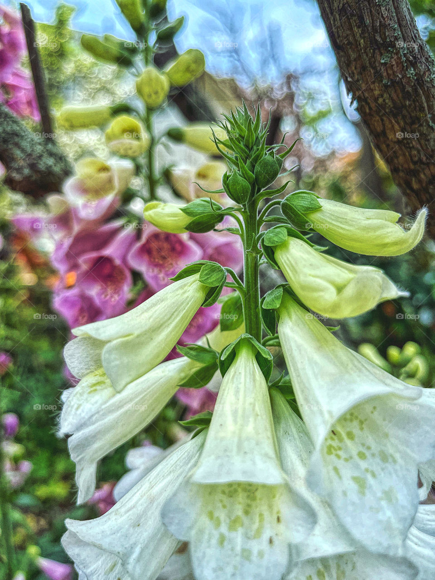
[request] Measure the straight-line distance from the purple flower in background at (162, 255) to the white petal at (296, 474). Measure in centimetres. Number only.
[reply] 10.6
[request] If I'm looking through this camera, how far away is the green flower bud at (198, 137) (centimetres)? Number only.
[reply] 23.6
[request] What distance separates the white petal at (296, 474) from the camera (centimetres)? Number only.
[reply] 13.3
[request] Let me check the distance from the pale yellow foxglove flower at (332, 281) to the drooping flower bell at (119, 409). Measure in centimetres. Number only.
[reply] 6.8
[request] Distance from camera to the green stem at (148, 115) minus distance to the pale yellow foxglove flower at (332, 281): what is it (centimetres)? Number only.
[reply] 10.1
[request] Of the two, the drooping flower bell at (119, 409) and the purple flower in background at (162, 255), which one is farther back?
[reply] purple flower in background
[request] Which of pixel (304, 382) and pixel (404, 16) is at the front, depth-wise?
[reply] pixel (304, 382)
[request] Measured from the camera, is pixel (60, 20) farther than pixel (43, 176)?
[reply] Yes
